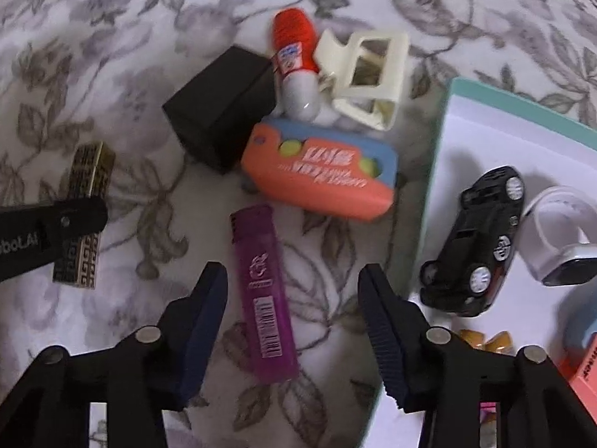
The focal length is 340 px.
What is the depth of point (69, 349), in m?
0.138
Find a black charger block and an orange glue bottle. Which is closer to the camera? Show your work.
Black charger block: pixel (223, 107), depth ≈ 14.2 cm
Orange glue bottle: pixel (297, 57), depth ≈ 17.5 cm
Compare the depths: 14.2 < 17.5
Closer: black charger block
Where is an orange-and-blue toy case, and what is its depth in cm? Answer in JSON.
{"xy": [322, 173], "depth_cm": 14.6}
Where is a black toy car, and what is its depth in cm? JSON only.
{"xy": [477, 245], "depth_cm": 11.9}
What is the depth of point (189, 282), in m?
0.152
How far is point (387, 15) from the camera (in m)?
0.209
